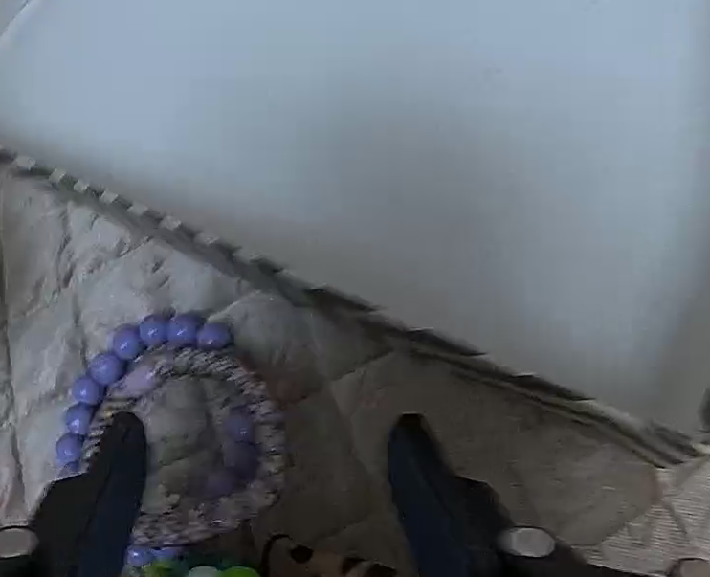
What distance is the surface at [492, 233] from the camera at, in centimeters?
15.5

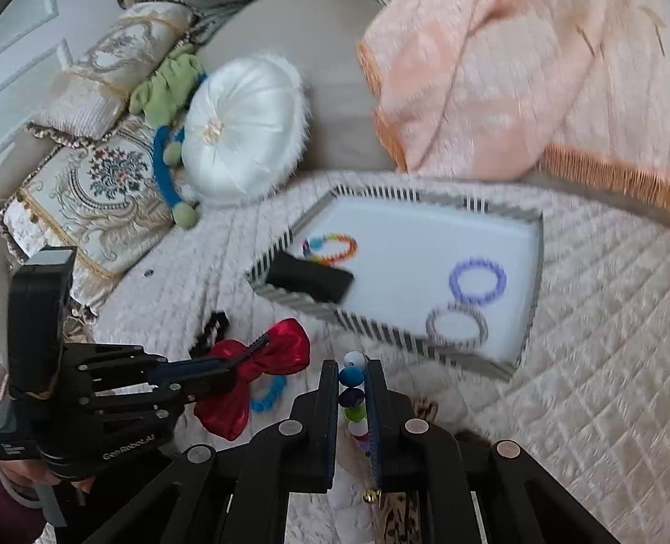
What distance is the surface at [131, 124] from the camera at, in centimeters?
65.0

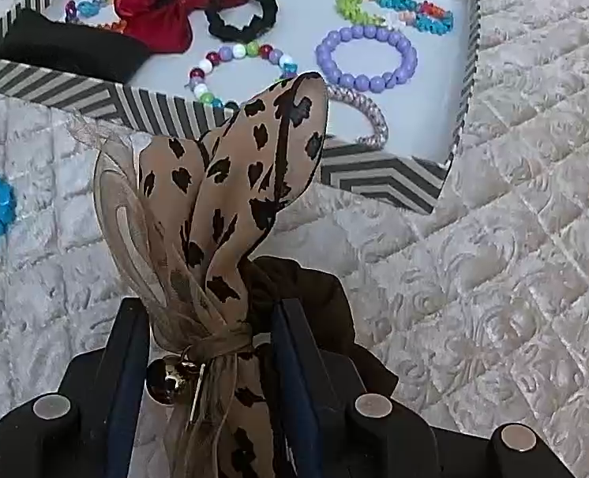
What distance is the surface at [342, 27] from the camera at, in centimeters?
30.9

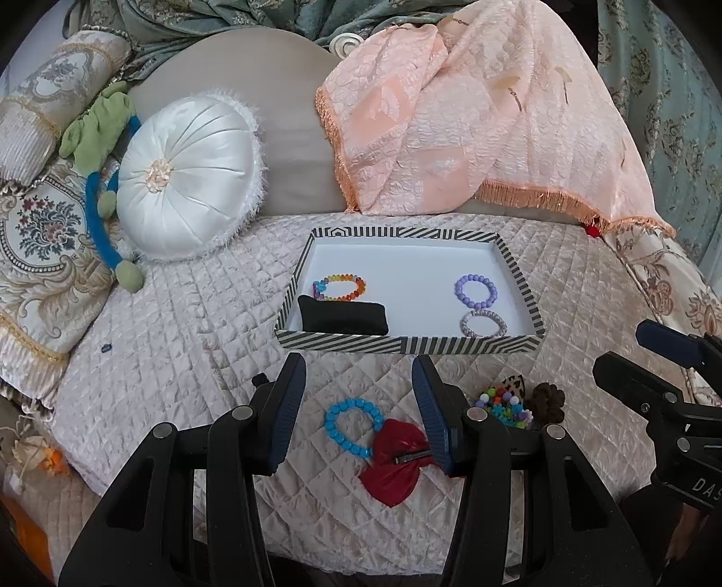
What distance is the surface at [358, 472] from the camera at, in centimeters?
22.3

